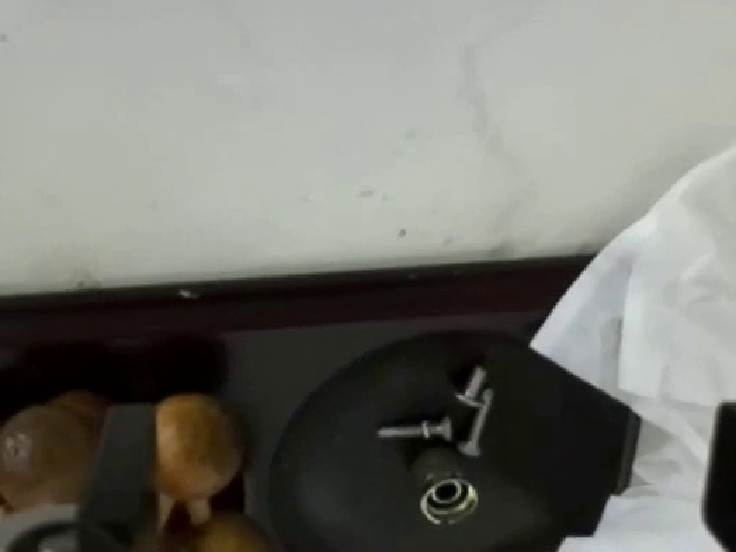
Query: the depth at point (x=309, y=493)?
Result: 26.8 cm
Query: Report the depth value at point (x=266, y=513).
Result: 26.7 cm
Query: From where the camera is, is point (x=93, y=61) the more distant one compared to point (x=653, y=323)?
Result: no
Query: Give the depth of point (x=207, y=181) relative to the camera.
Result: 23.2 cm
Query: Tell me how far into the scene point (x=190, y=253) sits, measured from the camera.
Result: 23.9 cm
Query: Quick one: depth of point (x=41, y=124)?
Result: 21.7 cm
